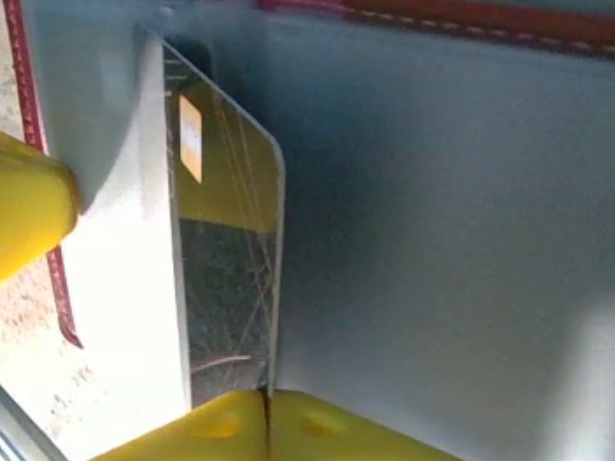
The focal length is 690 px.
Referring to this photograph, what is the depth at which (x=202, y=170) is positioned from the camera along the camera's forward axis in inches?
4.41

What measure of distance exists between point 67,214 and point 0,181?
1.8cm

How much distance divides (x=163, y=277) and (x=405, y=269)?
0.063 m

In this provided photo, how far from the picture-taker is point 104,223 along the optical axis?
146 millimetres

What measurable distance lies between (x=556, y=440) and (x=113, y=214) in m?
0.095

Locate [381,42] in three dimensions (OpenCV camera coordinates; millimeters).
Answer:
(9, -23, 84)

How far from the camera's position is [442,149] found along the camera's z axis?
0.084m

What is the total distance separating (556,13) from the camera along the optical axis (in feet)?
0.240

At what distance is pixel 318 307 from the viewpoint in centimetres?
11.1

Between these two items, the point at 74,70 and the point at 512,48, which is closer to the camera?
the point at 512,48

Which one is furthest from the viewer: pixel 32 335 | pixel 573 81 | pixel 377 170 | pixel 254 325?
pixel 32 335

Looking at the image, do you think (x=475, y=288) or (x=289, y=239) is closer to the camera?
(x=475, y=288)

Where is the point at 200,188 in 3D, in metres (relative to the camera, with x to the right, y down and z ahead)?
(-0.018, -0.007, 0.114)

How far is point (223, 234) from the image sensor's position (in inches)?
4.47

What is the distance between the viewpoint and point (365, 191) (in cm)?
9.5

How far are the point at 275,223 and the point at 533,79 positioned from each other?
45 mm

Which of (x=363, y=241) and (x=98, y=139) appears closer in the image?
(x=363, y=241)

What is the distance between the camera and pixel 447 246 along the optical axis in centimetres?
8.9

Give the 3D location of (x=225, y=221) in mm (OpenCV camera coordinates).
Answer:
(-14, -2, 112)

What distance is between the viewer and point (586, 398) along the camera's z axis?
8.1 cm

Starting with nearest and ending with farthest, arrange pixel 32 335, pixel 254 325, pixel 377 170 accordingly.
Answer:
pixel 377 170, pixel 254 325, pixel 32 335

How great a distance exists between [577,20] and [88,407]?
0.197m

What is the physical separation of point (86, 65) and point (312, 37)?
56 mm
